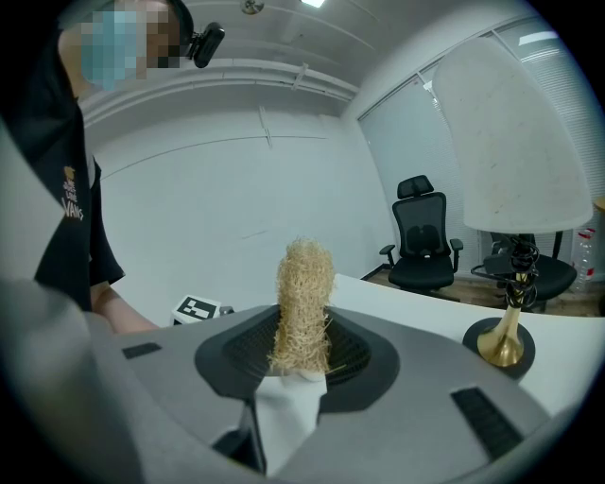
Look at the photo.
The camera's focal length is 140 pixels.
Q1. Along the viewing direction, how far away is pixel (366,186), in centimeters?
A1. Around 203.9 cm

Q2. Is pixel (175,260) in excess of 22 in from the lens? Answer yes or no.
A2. Yes

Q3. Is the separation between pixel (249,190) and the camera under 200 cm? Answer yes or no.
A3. Yes

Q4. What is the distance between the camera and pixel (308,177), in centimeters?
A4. Around 165.7 cm

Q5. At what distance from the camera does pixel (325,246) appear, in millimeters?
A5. Around 1700 mm

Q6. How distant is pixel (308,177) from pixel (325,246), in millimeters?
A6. Around 864 mm

